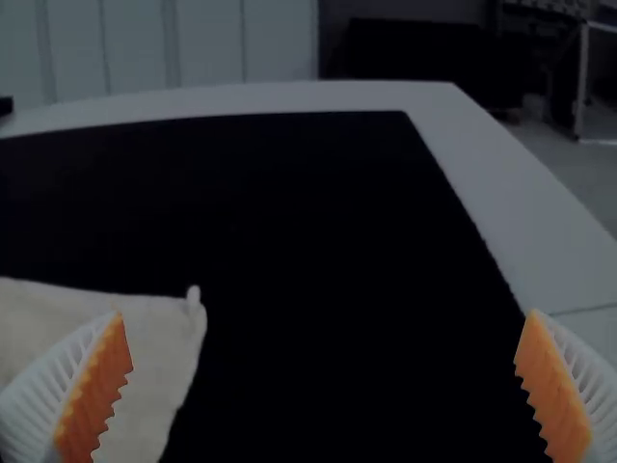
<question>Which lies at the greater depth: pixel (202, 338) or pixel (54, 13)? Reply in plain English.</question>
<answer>It would be pixel (54, 13).</answer>
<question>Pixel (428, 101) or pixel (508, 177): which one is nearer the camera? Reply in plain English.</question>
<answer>Pixel (508, 177) is closer to the camera.</answer>
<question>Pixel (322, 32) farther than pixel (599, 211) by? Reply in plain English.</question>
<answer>About 59.3 inches.</answer>
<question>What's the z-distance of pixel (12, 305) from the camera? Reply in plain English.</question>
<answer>Depth: 15.6 inches.</answer>
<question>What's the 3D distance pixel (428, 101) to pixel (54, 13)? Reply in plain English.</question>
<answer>Roughly 125.6 inches in a straight line.</answer>
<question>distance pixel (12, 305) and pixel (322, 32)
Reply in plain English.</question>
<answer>145.5 inches</answer>
